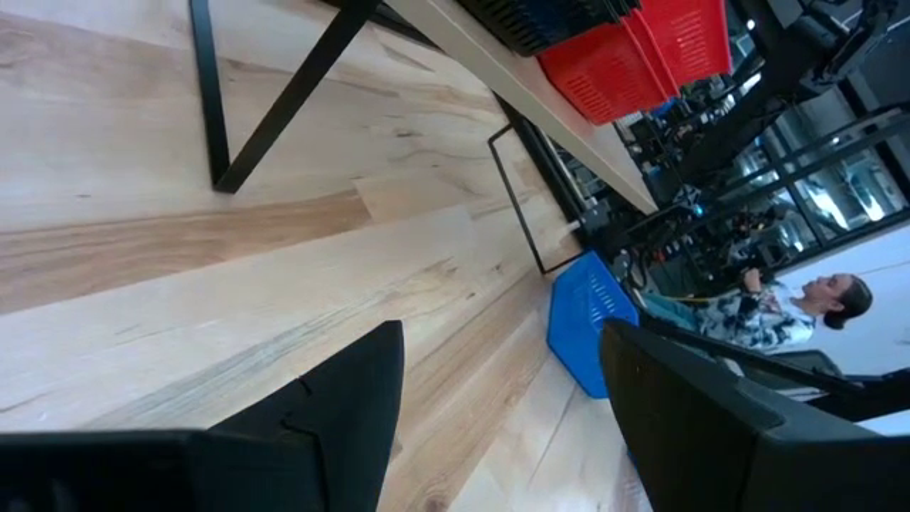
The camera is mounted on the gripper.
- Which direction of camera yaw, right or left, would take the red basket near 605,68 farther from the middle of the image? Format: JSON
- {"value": "left"}
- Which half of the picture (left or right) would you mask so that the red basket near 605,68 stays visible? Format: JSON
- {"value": "left"}
